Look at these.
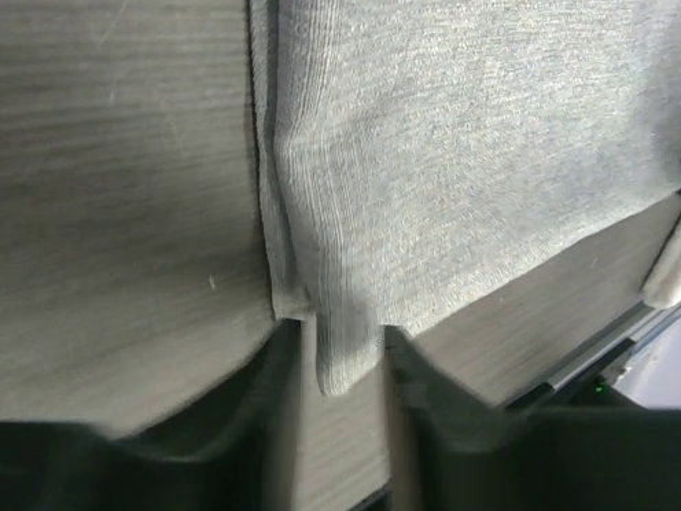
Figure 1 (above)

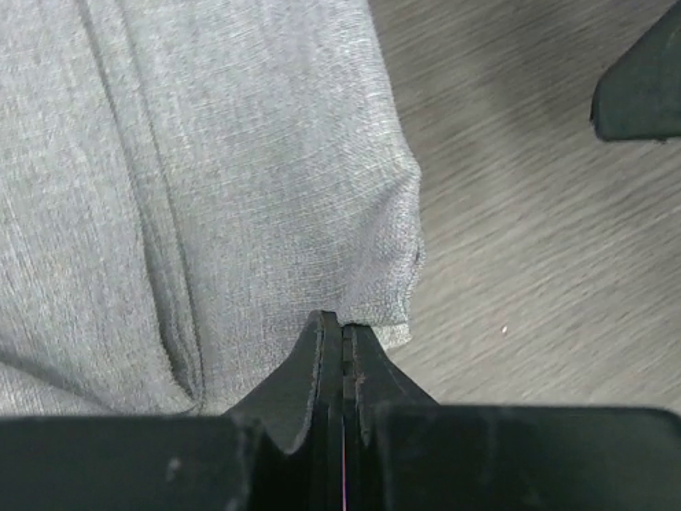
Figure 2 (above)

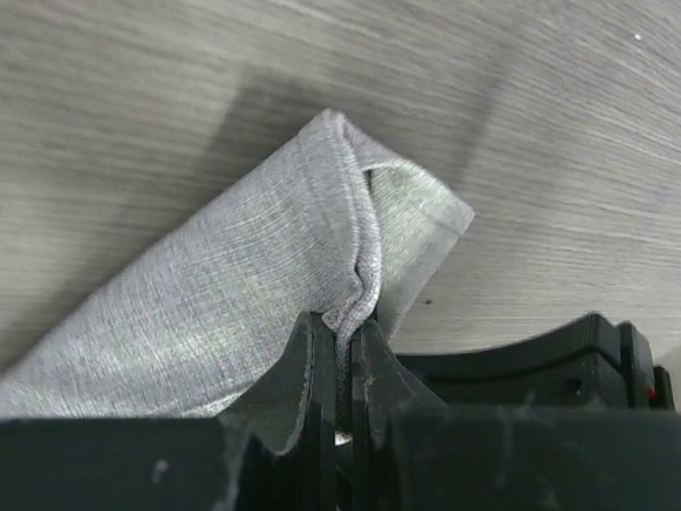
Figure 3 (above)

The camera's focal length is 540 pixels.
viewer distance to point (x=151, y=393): 163 mm
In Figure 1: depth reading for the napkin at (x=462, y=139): 170 mm
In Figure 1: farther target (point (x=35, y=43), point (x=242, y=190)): point (x=242, y=190)
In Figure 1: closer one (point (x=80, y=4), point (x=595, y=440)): point (x=595, y=440)
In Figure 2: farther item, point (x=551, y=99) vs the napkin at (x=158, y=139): point (x=551, y=99)
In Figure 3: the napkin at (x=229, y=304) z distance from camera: 162 mm
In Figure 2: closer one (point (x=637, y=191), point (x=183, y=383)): point (x=183, y=383)
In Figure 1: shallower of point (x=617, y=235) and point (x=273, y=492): point (x=273, y=492)
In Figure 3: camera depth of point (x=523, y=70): 203 mm
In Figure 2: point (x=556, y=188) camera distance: 202 mm
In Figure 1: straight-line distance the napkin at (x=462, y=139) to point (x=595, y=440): 147 mm
